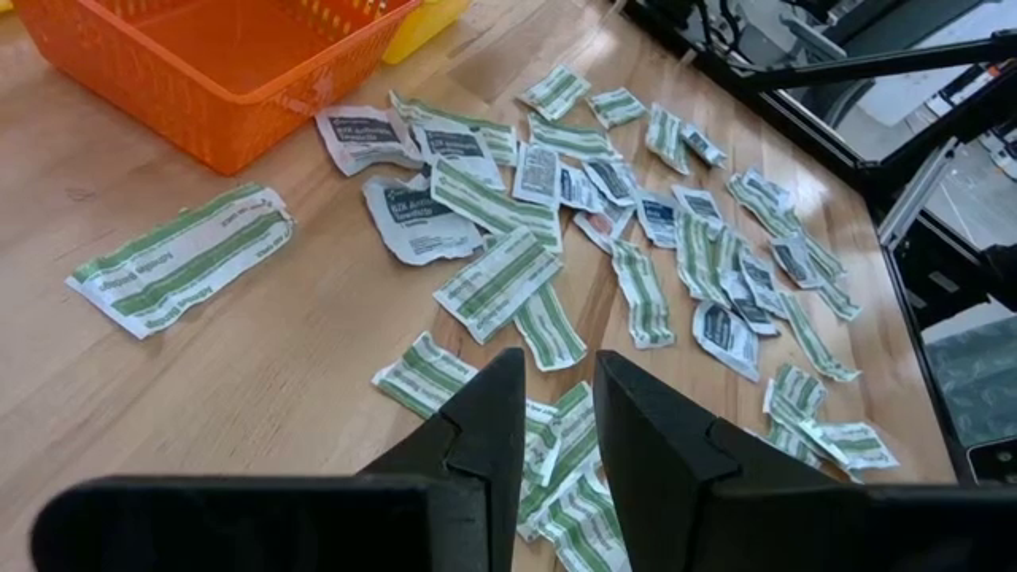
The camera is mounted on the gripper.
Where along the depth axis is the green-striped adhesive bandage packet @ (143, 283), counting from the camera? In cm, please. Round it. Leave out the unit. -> 19
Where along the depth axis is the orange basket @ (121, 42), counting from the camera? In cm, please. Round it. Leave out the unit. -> 19
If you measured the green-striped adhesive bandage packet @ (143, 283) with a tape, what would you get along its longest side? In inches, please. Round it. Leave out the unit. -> 3
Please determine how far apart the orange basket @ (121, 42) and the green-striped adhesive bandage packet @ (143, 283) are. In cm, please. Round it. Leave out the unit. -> 9
